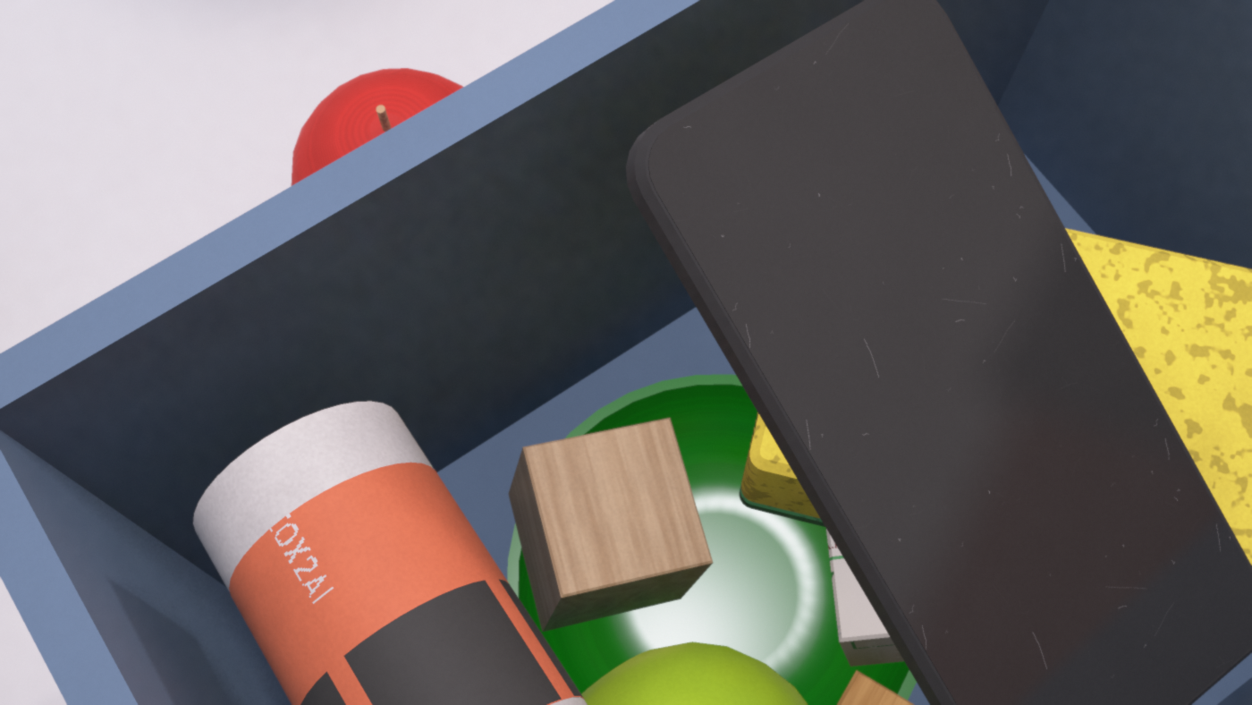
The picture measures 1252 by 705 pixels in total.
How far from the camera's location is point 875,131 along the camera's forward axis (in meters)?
0.246

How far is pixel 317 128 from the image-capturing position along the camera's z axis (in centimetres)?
38.5

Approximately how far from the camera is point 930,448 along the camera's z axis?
245 mm

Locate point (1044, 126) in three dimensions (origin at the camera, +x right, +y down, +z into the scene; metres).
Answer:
(0.131, -0.071, 0.422)

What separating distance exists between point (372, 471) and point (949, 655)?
0.109 metres

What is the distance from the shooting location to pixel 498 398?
0.382 m

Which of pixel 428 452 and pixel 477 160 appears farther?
pixel 428 452

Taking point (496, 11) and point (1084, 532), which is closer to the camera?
point (1084, 532)

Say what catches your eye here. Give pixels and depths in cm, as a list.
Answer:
- block (607, 523): 33.2 cm

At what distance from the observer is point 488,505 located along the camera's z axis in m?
0.399

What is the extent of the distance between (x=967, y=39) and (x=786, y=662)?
180 millimetres

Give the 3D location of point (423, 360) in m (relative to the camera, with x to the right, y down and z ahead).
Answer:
(-0.049, 0.002, 0.328)

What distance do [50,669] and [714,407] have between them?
21.2cm

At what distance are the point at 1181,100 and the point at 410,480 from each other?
0.778 feet

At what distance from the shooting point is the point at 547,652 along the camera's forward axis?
242 millimetres

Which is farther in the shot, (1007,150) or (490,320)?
(490,320)

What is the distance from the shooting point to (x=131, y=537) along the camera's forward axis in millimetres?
293

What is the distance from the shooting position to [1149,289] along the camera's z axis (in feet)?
0.958
